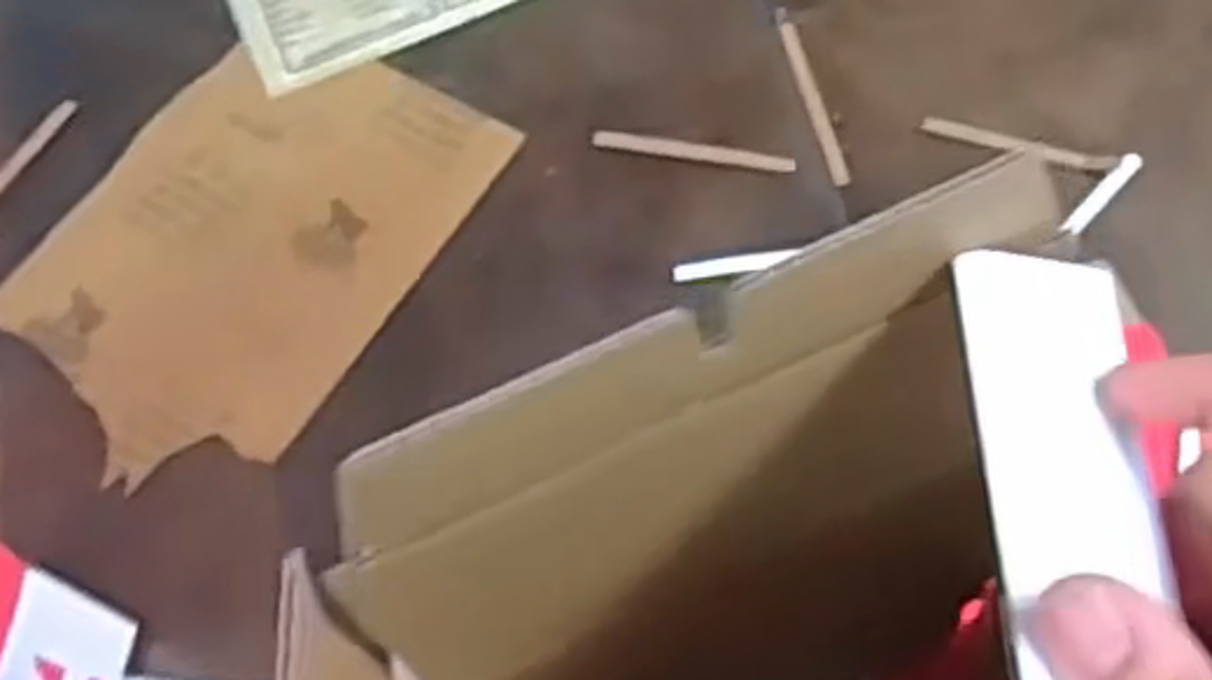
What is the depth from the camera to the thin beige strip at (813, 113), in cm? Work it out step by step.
Edge pixels: (779, 11), (845, 190)
Actual size parallel to the image plane ≈ 9.1 cm
Size in the image = sqrt((845 - 779)^2 + (190 - 11)^2) = 191 px
Focal length ≈ 1460 px
Depth = focal length * actual size / size in the image = 1460 * 9.1 / 191 = 69.6 cm
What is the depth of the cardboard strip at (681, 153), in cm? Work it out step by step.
Edge pixels: (591, 138), (795, 167)
Actual size parallel to the image plane ≈ 9.8 cm
Size in the image = sqrt((795 - 591)^2 + (167 - 138)^2) = 206 px
Depth = focal length * actual size / size in the image = 1460 * 9.8 / 206 = 69.5 cm
